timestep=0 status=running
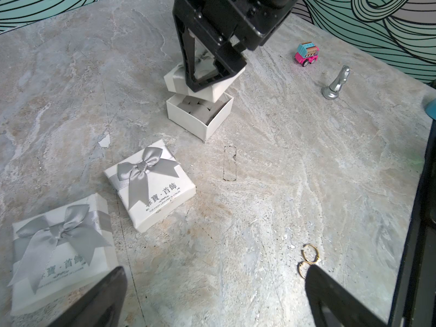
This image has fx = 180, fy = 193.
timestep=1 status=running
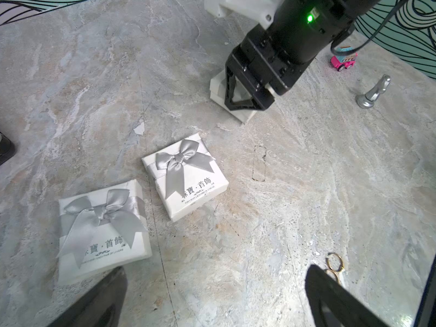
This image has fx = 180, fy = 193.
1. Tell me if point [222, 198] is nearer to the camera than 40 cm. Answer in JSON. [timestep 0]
{"answer": true}
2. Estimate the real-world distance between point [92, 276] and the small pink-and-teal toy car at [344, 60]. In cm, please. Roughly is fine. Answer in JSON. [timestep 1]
{"answer_cm": 52}
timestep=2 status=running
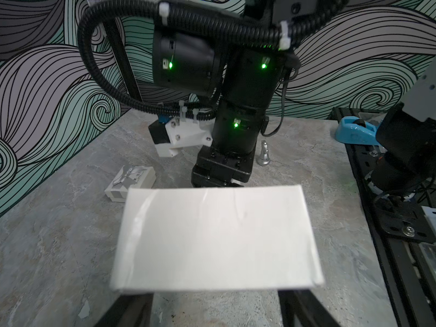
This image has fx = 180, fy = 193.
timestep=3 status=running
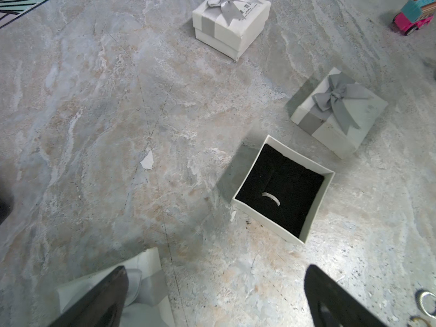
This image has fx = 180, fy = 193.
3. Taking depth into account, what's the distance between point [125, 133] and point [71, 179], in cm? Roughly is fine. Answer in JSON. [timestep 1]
{"answer_cm": 8}
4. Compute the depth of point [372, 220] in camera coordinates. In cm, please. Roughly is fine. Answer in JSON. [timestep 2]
{"answer_cm": 31}
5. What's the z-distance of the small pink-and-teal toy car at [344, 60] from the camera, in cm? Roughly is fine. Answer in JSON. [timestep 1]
{"answer_cm": 37}
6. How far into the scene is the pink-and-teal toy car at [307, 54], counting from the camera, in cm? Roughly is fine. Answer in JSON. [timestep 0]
{"answer_cm": 38}
